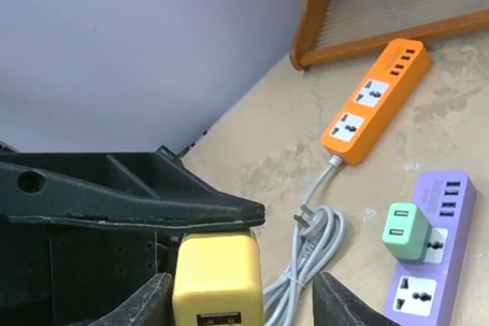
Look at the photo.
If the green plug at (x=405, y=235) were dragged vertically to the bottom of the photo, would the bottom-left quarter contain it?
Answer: No.
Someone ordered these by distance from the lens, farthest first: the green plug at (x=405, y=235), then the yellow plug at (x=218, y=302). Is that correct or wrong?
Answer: Correct.
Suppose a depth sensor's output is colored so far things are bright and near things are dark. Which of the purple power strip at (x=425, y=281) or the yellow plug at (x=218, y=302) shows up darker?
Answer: The yellow plug.
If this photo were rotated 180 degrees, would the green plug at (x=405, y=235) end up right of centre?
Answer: No.
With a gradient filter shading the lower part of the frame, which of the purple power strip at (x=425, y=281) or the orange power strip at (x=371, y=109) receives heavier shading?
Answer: The purple power strip.
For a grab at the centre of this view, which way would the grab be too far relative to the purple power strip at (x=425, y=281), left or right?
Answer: Left.
